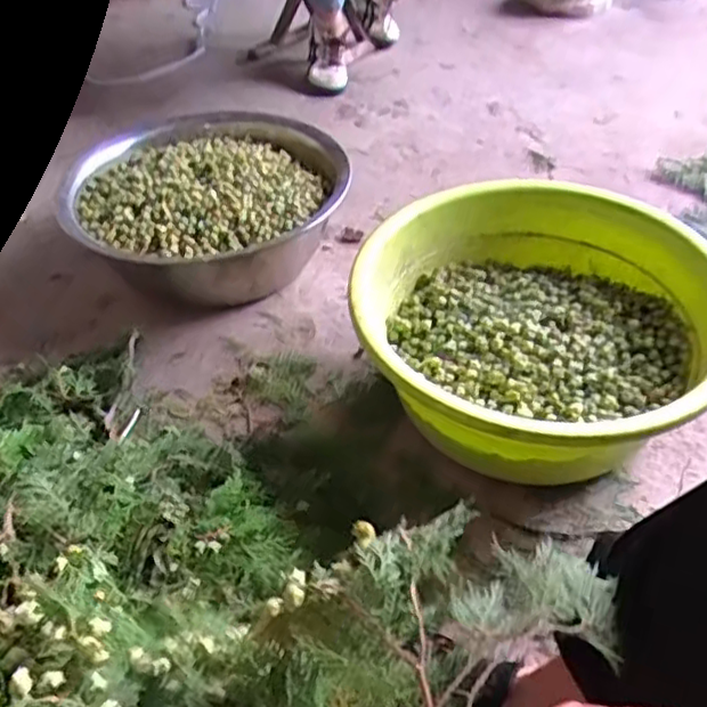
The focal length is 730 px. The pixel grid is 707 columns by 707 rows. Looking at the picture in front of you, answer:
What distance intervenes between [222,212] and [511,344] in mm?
470

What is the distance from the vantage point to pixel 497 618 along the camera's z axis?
0.490 meters

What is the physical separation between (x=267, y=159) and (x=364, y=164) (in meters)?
0.283

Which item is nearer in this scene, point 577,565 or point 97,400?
point 577,565

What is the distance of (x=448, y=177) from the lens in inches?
55.76

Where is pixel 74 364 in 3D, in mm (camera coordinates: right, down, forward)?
(-385, 15, 1007)

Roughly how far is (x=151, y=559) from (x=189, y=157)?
2.281ft

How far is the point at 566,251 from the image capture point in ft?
3.344

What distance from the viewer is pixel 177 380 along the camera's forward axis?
3.392ft

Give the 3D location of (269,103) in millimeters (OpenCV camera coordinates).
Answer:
(-196, -587, 1711)

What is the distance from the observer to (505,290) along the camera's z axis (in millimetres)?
979

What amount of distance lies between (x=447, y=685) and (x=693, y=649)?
17.2 centimetres

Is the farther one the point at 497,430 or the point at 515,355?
the point at 515,355

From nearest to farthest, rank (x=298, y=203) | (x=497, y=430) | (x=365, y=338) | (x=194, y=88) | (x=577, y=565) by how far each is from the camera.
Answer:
(x=577, y=565)
(x=497, y=430)
(x=365, y=338)
(x=298, y=203)
(x=194, y=88)

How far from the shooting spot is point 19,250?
1200mm

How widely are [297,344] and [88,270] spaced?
36.1cm

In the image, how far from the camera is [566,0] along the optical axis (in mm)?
1902

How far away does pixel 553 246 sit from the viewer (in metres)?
1.021

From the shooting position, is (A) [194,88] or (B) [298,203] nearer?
(B) [298,203]

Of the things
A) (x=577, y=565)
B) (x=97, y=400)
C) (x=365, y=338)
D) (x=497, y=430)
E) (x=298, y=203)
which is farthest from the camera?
(x=298, y=203)

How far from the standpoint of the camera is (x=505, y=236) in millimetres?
1031

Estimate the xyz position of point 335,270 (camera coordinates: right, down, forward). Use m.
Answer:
(-0.028, -0.132, 1.166)

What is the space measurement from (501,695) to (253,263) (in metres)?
0.669
